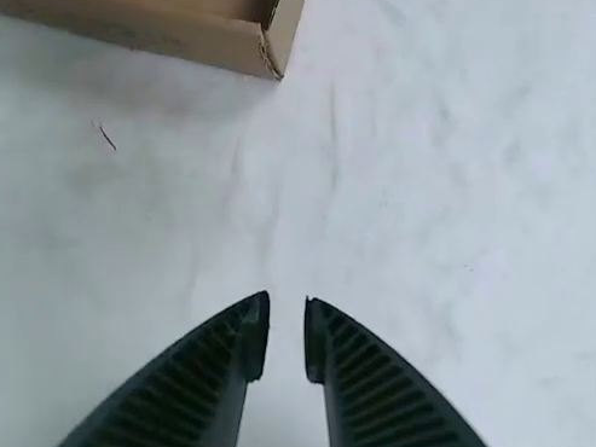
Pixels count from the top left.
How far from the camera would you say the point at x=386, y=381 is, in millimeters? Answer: Relative to the camera, the point at x=386, y=381 sits at a depth of 104 mm.
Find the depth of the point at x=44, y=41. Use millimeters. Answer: Along the camera's viewing axis, the point at x=44, y=41 is 253 mm out.
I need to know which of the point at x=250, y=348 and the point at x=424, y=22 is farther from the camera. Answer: When the point at x=250, y=348 and the point at x=424, y=22 are compared by camera distance, the farther is the point at x=424, y=22.
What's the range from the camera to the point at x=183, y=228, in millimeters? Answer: The photo places the point at x=183, y=228 at a depth of 241 mm.
